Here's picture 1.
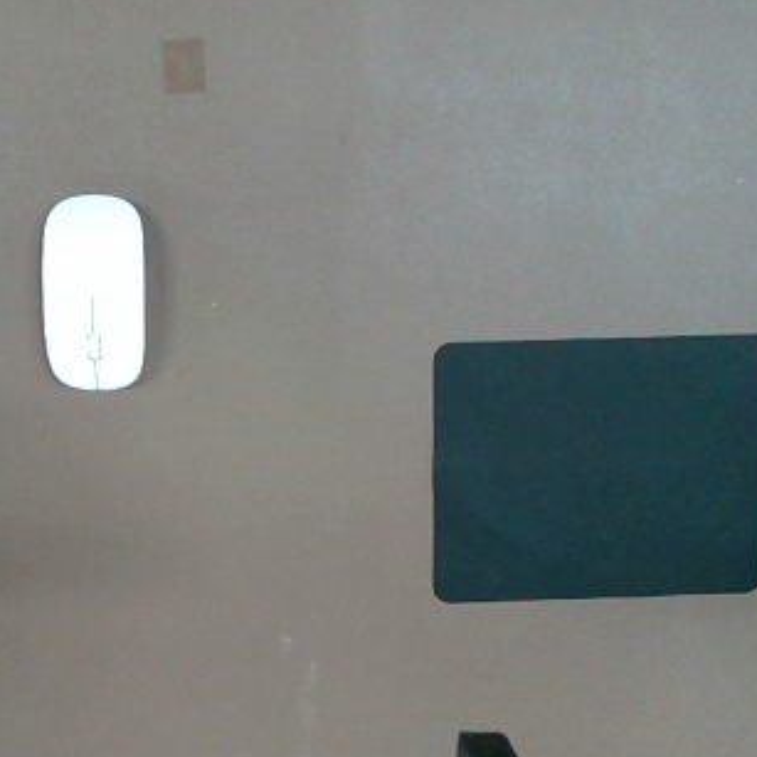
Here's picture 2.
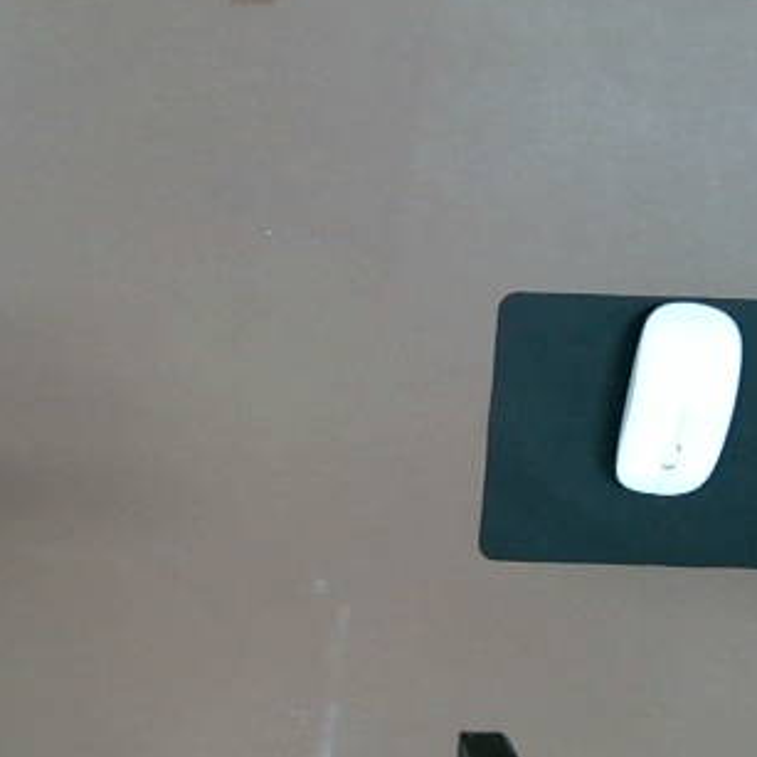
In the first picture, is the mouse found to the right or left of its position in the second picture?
Left
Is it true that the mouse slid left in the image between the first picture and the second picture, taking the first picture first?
No
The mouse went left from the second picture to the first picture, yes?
Yes
